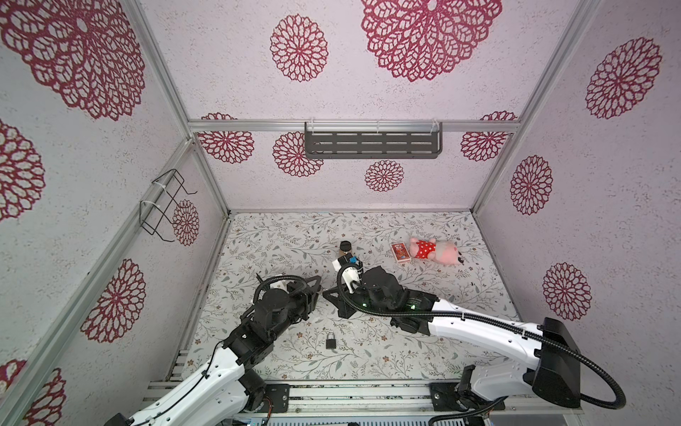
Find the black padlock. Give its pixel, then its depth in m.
(330, 343), 0.850 m
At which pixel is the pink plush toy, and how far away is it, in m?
(446, 252), 1.008 m
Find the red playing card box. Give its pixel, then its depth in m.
(399, 250), 1.070 m
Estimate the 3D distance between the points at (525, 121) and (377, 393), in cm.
102.7
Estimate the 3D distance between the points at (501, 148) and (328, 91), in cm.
70.5
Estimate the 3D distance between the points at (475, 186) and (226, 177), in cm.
110.0
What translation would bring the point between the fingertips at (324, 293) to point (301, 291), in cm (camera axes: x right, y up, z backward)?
-5.1, 2.0, 6.7
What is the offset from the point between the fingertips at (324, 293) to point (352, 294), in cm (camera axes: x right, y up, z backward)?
7.3, 1.6, 7.8
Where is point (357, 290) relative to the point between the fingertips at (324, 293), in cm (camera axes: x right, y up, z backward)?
8.6, 2.4, 7.6
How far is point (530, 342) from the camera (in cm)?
43.0
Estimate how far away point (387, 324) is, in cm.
89.3
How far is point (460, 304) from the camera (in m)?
0.942
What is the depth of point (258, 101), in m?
0.894
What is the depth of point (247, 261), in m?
1.061
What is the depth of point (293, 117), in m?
0.939
